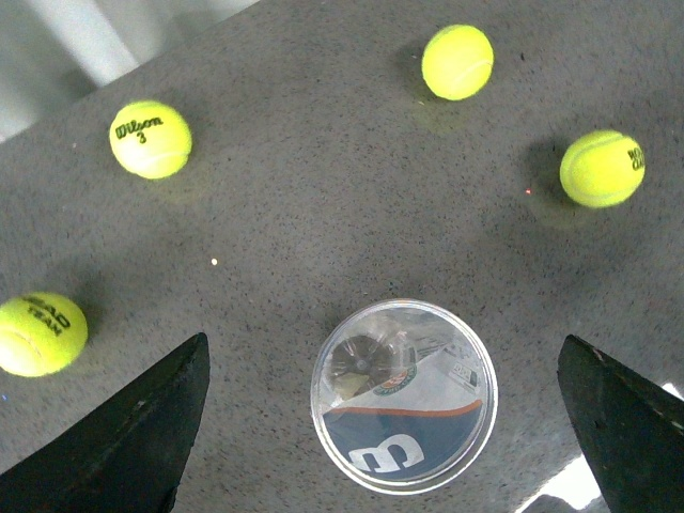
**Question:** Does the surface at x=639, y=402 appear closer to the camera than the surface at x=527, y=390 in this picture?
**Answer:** yes

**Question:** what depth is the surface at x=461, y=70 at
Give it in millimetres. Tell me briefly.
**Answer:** 387 mm or so.

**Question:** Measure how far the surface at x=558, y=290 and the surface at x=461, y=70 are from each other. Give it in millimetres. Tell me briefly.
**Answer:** Looks like 219 mm.

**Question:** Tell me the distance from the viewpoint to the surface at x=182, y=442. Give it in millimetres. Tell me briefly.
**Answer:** Somewhere near 86 mm.

